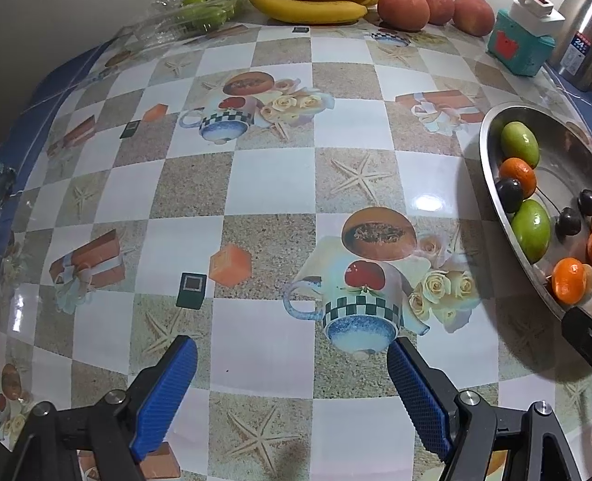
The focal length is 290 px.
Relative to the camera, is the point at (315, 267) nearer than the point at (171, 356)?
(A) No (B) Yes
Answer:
(A)
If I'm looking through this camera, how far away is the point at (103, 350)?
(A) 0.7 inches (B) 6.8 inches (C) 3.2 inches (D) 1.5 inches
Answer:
(B)
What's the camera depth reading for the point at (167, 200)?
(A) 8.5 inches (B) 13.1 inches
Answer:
(A)
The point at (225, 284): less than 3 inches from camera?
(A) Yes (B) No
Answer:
(B)
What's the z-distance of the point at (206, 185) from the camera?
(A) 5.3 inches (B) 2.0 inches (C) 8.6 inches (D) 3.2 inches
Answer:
(C)
